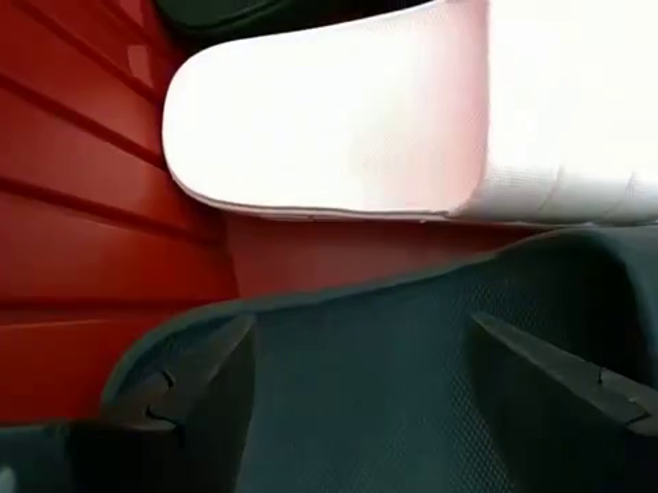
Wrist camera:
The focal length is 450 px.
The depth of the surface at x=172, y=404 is 63 millimetres.
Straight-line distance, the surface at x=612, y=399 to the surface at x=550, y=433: 14 millimetres.
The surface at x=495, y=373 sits 90 millimetres from the camera.
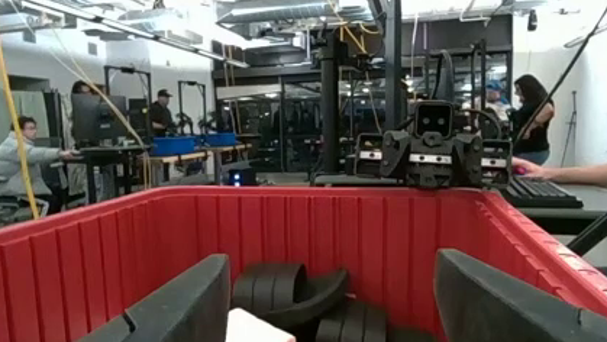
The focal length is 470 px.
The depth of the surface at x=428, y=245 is 576 millimetres.
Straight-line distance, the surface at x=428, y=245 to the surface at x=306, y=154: 5489 millimetres.
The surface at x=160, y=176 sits 4649 millimetres from the camera.
